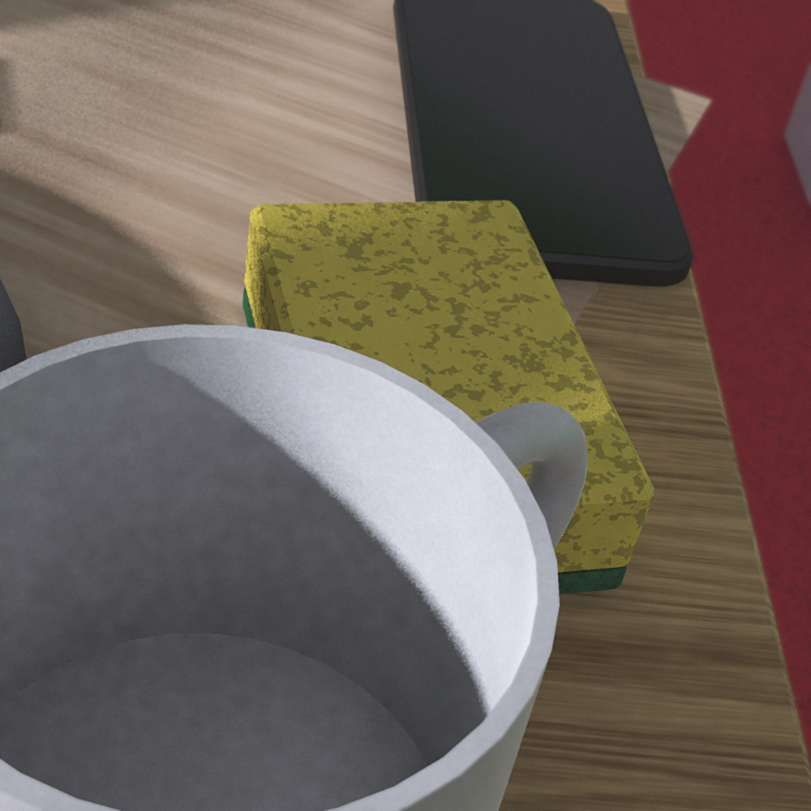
How do the phone @ x=541, y=132 and the surface at x=70, y=613 compare, which is closer to the camera?
A: the phone @ x=541, y=132 B: the surface at x=70, y=613

B

How do the surface at x=694, y=233 and the mug @ x=268, y=578 compare, which is closer to the camera?
A: the surface at x=694, y=233 B: the mug @ x=268, y=578

B

How do the surface at x=408, y=481 and the surface at x=406, y=251 compare, which is closer to the camera?
A: the surface at x=406, y=251 B: the surface at x=408, y=481

B

How do the surface at x=528, y=368 and the surface at x=448, y=568 compare, which is closer to the camera?
A: the surface at x=448, y=568 B: the surface at x=528, y=368

A

Depth to the surface at x=469, y=293, please.
A: 1.392m B: 0.855m C: 0.322m D: 0.525m

C

Can you measure the surface at x=408, y=481 to the phone @ x=541, y=132?
A: 0.136m B: 0.087m C: 0.211m D: 0.056m

C

